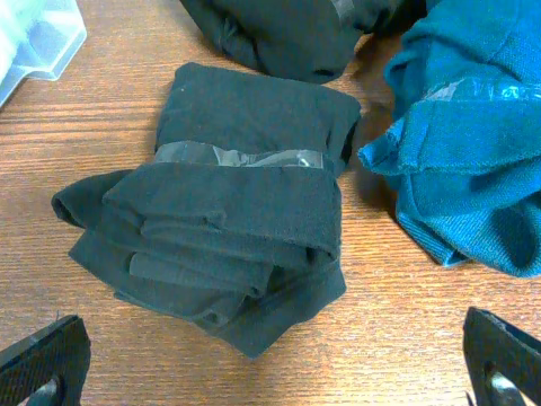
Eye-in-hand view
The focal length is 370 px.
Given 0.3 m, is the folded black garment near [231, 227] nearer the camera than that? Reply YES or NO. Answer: YES
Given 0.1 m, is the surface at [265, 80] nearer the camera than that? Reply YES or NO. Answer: NO
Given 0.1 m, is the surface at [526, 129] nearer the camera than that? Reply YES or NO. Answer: NO
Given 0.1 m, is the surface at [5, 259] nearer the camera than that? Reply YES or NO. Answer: NO
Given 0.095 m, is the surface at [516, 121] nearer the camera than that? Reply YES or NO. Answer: NO
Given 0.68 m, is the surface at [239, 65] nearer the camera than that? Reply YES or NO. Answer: YES
